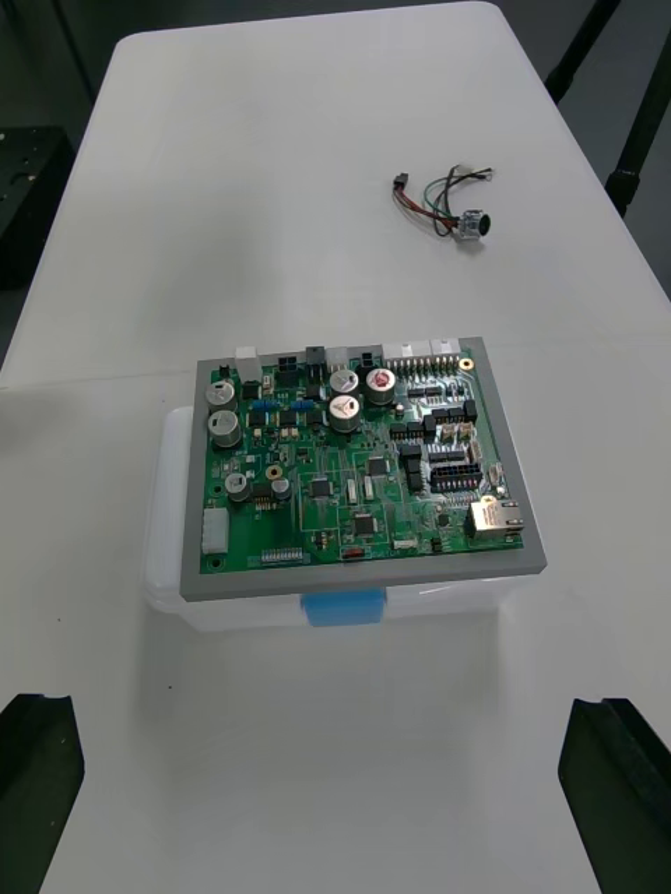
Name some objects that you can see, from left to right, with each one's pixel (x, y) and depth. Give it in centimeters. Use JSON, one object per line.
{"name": "clear plastic box", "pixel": [165, 527], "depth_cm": 33.6}
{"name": "green circuit board", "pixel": [297, 491], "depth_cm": 31.1}
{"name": "connector with wires", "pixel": [471, 224], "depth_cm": 63.3}
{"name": "gray rectangular tray", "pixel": [529, 559], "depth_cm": 28.5}

